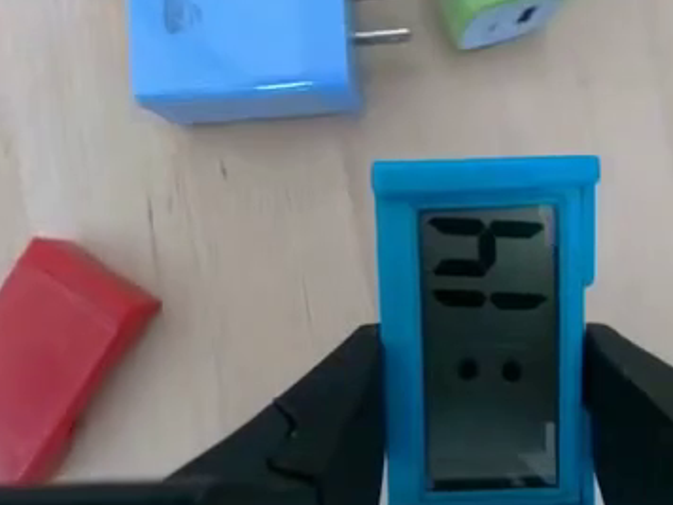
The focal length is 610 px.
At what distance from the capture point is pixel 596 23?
166 mm

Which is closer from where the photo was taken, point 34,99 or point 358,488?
point 358,488

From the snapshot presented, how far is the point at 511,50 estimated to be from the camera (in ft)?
0.559

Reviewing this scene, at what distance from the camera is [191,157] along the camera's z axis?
0.612ft

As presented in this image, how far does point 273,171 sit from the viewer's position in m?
0.182

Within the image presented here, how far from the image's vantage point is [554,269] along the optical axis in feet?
0.293

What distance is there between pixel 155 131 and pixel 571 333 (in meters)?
0.141

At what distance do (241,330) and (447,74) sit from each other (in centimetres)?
9.4

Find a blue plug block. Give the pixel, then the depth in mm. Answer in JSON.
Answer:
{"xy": [242, 14], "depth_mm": 158}

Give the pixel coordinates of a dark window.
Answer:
(488, 348)

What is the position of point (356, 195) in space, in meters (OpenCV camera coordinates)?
(0.006, -0.016, 0.177)

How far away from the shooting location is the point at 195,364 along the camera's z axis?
0.600 ft

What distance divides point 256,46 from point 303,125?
0.029 meters

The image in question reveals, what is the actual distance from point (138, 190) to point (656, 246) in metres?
0.149

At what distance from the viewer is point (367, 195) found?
176 millimetres

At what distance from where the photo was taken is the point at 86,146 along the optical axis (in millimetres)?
193

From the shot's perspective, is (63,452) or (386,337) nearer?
(386,337)

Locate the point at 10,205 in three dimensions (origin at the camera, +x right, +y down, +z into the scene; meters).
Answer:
(-0.094, -0.014, 0.196)

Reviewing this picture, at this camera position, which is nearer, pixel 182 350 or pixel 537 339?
pixel 537 339
